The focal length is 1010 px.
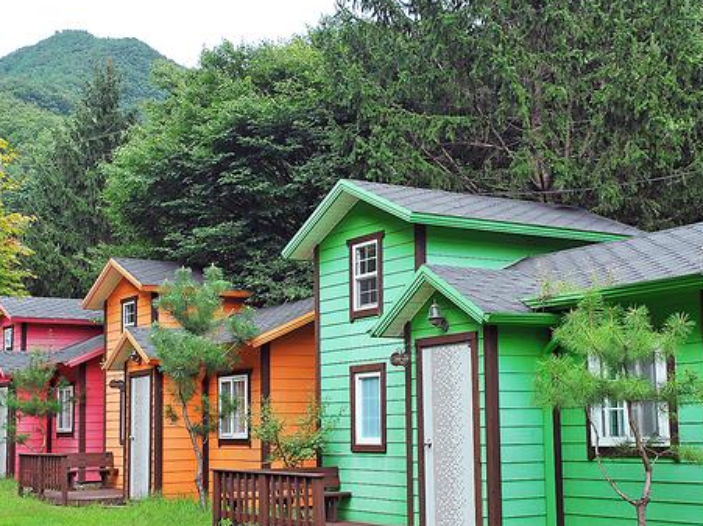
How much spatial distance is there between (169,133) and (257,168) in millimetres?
3736

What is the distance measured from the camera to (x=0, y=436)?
26.9 meters

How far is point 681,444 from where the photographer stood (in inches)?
389

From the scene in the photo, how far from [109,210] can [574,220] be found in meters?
20.5

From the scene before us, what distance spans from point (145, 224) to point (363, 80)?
1045 centimetres

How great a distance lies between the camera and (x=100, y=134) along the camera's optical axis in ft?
146

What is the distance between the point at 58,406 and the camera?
24.2 meters

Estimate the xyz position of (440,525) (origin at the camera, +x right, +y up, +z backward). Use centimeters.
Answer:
(101, -299, -1139)

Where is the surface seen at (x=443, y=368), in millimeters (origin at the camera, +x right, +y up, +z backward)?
(1063, -1216, -11641)

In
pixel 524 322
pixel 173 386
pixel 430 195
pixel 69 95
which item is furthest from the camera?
pixel 69 95

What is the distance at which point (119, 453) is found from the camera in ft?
71.2

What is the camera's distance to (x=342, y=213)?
1515cm

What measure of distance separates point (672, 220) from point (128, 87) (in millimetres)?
39341

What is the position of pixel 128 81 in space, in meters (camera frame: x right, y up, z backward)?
(-13.45, 10.94, -61.46)

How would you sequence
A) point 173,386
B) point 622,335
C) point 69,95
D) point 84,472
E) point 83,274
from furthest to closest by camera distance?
point 69,95 > point 83,274 > point 84,472 > point 173,386 > point 622,335

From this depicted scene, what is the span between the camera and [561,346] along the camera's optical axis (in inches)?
431

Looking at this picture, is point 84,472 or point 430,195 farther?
point 84,472

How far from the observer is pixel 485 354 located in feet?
35.6

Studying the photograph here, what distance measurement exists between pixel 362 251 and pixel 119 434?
31.2 feet

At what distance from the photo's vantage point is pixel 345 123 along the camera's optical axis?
94.0 ft

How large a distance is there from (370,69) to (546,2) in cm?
470

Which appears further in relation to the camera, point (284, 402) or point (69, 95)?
point (69, 95)
